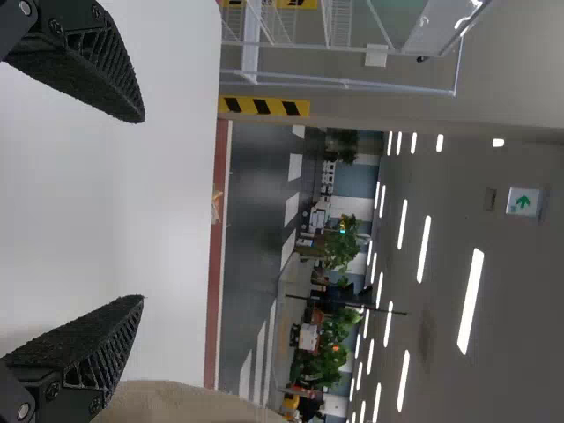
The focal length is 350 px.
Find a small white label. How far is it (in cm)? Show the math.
Pixel: (523, 202)
Edges: (522, 215), (525, 187)
Size in the image = √((525 - 522)² + (215 - 187)²) = 28 px
Real size ≈ 22.4 cm
Distance = focal length · real size / size in the image = 350 · 22.4 / 28 = 280.0 cm
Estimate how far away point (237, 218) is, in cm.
372.3
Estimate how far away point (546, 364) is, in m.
2.58
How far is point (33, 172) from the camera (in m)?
0.27
